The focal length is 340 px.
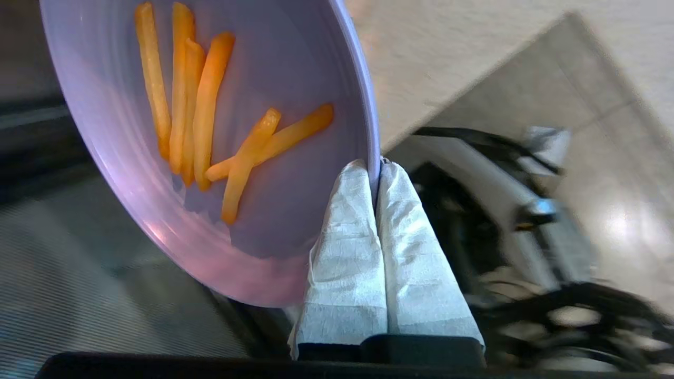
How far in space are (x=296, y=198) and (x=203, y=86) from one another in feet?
0.236

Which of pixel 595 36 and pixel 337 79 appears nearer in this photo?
pixel 337 79

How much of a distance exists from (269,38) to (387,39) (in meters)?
0.132

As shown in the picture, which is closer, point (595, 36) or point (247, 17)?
point (247, 17)

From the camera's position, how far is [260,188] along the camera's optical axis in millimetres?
186

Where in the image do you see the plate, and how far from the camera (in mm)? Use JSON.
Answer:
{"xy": [295, 79], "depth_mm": 148}

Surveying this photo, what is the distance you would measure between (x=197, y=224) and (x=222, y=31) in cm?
11.6

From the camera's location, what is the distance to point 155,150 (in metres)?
0.211

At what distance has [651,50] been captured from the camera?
0.204 metres

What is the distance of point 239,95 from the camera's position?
0.556 feet

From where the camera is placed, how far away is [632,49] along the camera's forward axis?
207 mm

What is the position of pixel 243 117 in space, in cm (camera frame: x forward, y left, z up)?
(17.3, 4.9, 3.8)

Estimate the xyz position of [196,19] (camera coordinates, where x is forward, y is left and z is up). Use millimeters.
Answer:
(161, 68, 83)

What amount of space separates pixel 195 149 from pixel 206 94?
32 mm

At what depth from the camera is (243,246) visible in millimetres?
201

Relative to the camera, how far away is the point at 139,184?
21.1 cm

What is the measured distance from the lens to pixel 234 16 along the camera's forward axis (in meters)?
0.151
